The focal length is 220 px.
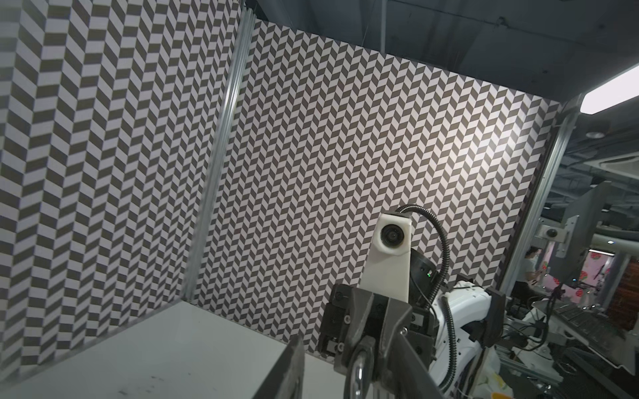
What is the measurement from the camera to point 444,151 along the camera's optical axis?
70.4 centimetres

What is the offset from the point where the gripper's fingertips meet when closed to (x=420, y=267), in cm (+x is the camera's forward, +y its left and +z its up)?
(19.1, -9.7, -0.7)

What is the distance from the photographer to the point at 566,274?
56.8cm

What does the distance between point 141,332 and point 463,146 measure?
1057 mm

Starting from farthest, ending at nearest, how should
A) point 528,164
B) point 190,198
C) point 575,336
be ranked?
1. point 190,198
2. point 528,164
3. point 575,336

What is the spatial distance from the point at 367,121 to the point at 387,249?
0.605 metres

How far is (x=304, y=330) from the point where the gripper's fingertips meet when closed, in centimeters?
79.8

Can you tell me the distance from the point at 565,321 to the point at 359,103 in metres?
0.786

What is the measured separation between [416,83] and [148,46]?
2.257ft

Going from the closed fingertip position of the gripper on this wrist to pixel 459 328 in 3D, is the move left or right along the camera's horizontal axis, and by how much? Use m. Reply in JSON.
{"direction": "right", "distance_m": 0.215}

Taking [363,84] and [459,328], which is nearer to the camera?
[459,328]

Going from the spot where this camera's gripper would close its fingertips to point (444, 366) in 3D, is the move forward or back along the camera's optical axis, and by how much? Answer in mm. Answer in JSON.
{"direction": "forward", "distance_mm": 335}

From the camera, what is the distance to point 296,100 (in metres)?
0.742

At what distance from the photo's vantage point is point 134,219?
57.8 cm

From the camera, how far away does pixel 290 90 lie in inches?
29.15

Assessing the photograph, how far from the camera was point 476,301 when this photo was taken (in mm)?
419

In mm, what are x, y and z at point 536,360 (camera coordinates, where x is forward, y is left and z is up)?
(1095, -938, -647)

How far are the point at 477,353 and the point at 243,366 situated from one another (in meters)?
0.578

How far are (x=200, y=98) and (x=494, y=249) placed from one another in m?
0.990

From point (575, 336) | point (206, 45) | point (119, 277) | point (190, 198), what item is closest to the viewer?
point (575, 336)

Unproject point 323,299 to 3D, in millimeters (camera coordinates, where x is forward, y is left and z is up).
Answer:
(791, 77, -267)

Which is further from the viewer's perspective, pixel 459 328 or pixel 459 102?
pixel 459 102

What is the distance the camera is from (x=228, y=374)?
0.570m

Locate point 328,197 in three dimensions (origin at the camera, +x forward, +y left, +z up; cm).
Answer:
(76.2, 5.4, 6.7)

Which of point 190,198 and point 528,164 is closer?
point 528,164

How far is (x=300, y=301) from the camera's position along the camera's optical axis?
2.629ft

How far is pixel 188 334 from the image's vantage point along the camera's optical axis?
25.43 inches
